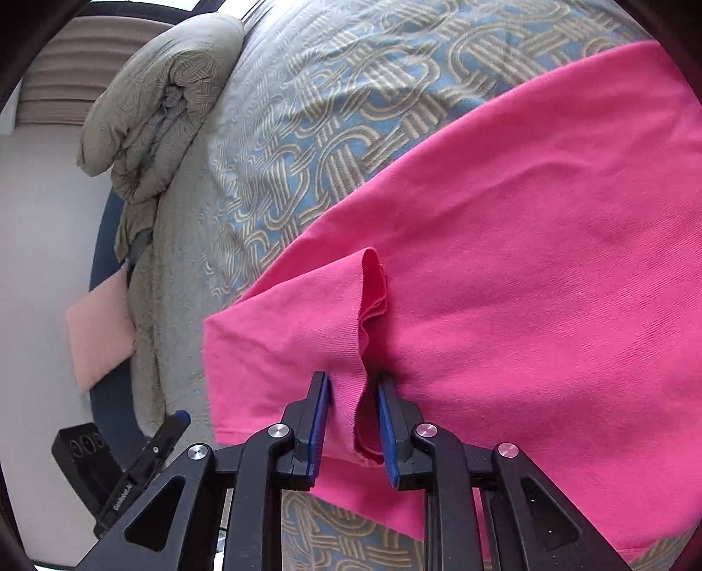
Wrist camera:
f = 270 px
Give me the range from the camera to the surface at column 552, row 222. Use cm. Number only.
7
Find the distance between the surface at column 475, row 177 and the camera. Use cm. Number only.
9
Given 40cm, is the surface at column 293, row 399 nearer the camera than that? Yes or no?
Yes.
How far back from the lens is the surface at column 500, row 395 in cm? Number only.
8
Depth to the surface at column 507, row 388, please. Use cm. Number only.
8
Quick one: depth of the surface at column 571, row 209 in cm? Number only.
7
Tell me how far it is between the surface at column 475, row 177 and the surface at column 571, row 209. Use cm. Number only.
4
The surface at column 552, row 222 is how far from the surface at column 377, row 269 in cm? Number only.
8
